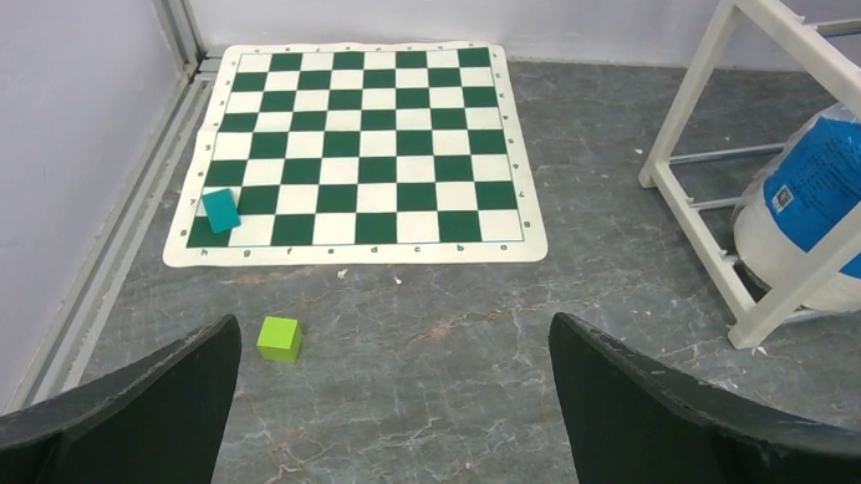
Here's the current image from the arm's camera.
The real-world width of the green cube is close to 3.0 cm.
Along the camera's viewing axis, the green cube is 39.5 cm out.
